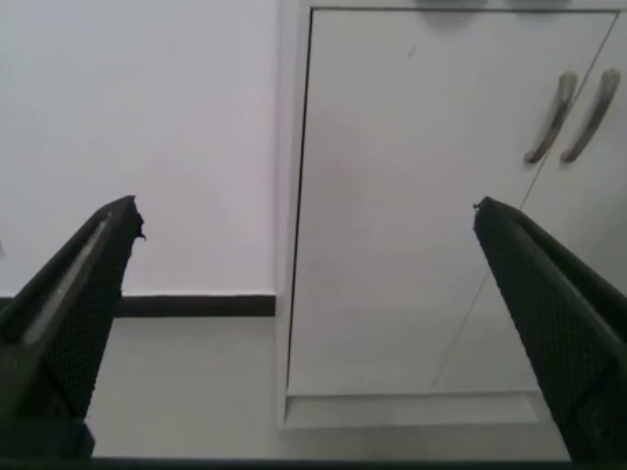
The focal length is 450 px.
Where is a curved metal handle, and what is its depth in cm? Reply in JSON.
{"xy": [609, 84], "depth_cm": 34.8}
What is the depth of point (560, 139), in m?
0.39
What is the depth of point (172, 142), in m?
0.65
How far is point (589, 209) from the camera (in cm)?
44.6
